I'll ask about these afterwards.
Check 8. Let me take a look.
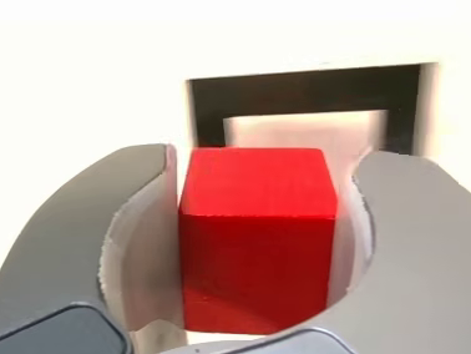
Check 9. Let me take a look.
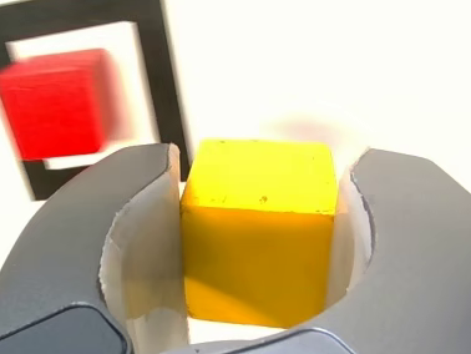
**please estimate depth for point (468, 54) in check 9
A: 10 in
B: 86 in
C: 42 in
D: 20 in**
A

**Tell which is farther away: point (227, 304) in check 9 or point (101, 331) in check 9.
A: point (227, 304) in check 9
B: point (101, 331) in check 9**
A

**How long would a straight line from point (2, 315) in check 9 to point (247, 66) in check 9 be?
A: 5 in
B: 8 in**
B

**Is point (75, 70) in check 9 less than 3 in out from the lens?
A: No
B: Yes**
A

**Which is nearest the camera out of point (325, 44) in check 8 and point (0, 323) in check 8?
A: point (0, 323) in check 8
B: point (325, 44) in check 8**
A

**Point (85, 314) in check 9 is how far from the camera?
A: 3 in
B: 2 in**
A

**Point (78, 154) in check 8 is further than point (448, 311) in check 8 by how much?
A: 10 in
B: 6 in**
B

